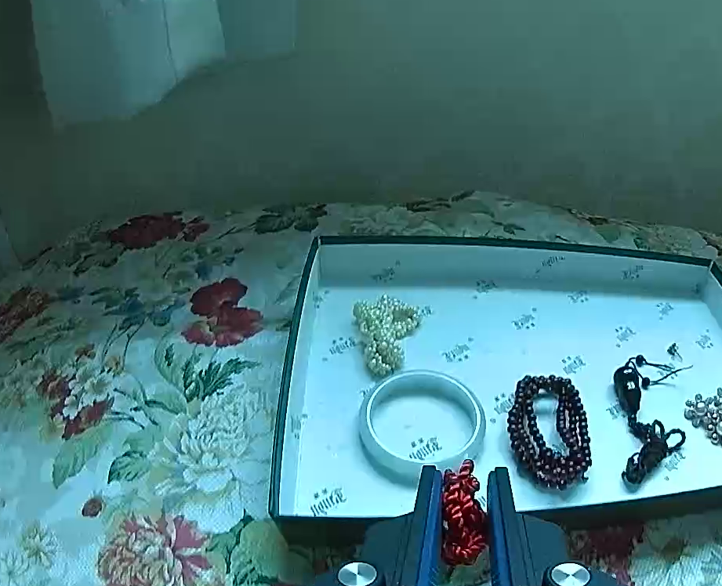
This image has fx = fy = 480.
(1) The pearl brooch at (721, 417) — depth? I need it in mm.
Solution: 238 mm
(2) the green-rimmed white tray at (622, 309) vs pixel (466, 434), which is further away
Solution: the green-rimmed white tray at (622, 309)
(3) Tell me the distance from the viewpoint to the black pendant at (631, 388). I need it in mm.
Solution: 258 mm
